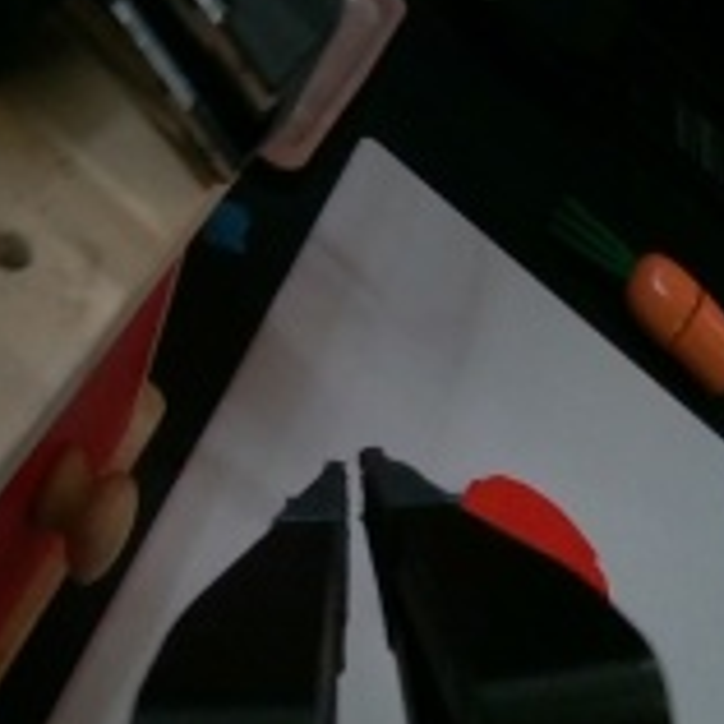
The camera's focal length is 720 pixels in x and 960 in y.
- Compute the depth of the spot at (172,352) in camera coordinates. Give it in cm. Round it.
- 28 cm from the camera.
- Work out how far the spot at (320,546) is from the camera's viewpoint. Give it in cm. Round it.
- Depth: 10 cm.
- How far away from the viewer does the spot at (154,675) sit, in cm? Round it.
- About 8 cm.
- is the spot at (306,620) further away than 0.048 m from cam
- Yes.
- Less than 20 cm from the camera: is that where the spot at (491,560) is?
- Yes.
